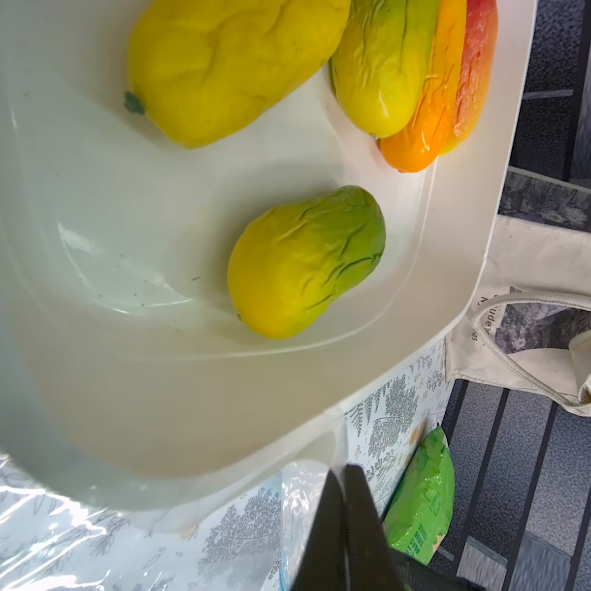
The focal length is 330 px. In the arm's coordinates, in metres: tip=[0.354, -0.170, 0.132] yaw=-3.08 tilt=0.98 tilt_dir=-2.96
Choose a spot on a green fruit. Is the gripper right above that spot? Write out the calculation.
Green fruit: pixel (307, 251)
Where the gripper would land: (140, 359)
Gap right in the picture ≈ 0.060 m
Gap up in the picture ≈ 0.042 m
Picture right, in the arm's axes = (cos(yaw), sin(yaw)) = (cos(-3.08), sin(-3.08)) = (-0.998, -0.062)
Picture up, in the arm's axes = (-sin(yaw), cos(yaw)) = (0.062, -0.998)
Move = gap right × picture right + gap up × picture up = 0.060 × (-0.998, -0.062) + 0.042 × (0.062, -0.998) = (-0.057, -0.046) m
Target = tip + move = (0.354, -0.170) + (-0.057, -0.046) = (0.297, -0.216) m
Length of the move = √((-0.057)² + (-0.046)²) = 0.073 m
Lined up (within 0.02 m)? 0.073 ≥ 0.02, so no
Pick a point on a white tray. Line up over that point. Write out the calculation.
White tray: pixel (64, 228)
Where the gripper would land: (140, 359)
Gap right in the picture ≈ -0.014 m
Gap up in the picture ≈ 0.059 m
Picture right, in the arm's axes = (cos(yaw), sin(yaw)) = (cos(-3.08), sin(-3.08)) = (-0.998, -0.062)
Picture up, in the arm's axes = (-sin(yaw), cos(yaw)) = (0.062, -0.998)
Move = gap right × picture right + gap up × picture up = -0.014 × (-0.998, -0.062) + 0.059 × (0.062, -0.998) = (0.018, -0.058) m
Target = tip + move = (0.354, -0.170) + (0.018, -0.058) = (0.372, -0.228) m
Length of the move = √(0.018² + (-0.058)²) = 0.061 m
Lined up already (within 0.02 m)? 0.061 ≥ 0.02, so no
